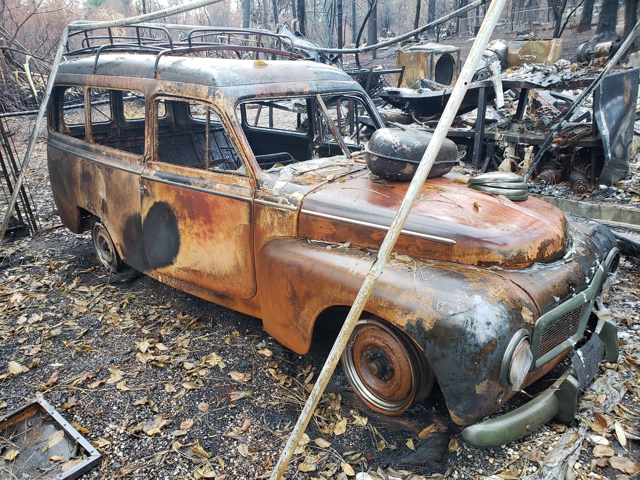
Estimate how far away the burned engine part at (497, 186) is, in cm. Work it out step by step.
Endpoints: (469, 179), (528, 195)
True span ≈ 38.9 cm
Apparent span = √((528 - 469)² + (195 - 179)²) = 61 px
Focal length ≈ 450 px
Depth = focal length · true span / apparent span = 450 · 38.9 / 61 = 287.0 cm
